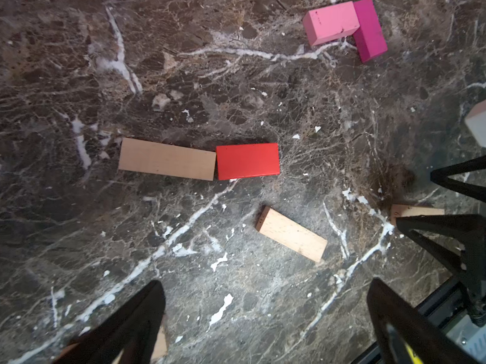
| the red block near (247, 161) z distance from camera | 0.20 m. |
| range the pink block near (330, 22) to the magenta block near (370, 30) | 0.06 m. |
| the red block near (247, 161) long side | 0.06 m. |
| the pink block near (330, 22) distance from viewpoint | 0.23 m. |
